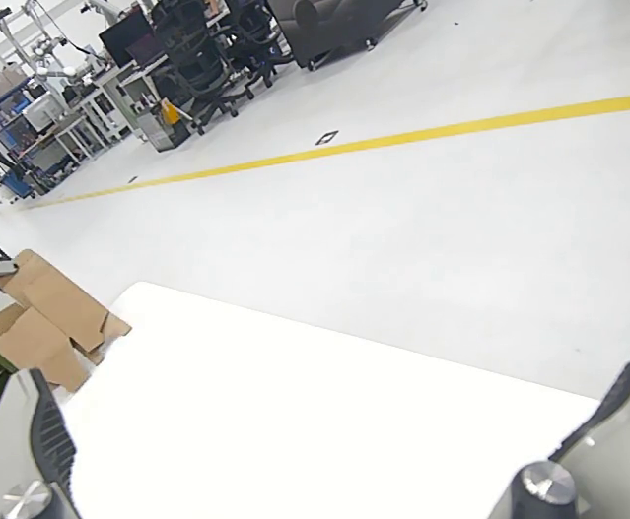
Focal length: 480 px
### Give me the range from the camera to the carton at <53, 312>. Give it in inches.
26.8

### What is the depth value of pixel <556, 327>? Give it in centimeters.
107.8

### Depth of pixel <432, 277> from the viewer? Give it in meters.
1.437

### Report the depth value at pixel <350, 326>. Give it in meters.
1.457

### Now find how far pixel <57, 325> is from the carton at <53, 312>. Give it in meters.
0.022

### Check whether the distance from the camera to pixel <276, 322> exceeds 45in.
no

